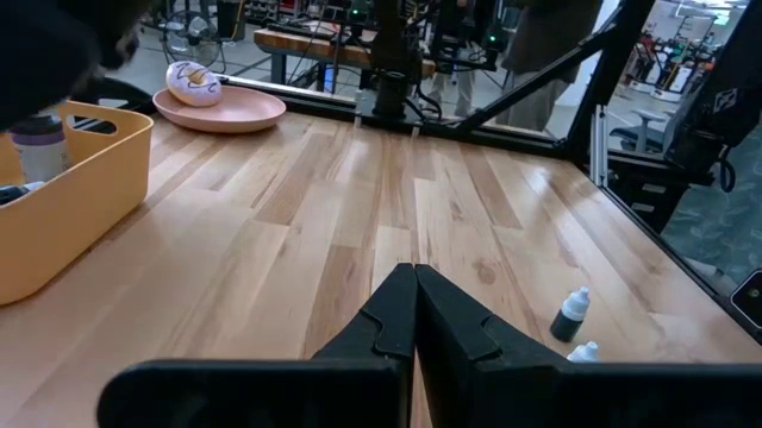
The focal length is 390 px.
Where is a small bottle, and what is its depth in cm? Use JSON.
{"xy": [569, 316], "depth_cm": 30.5}
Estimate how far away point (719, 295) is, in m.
0.394
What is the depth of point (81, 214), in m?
0.282
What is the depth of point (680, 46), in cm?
275.3
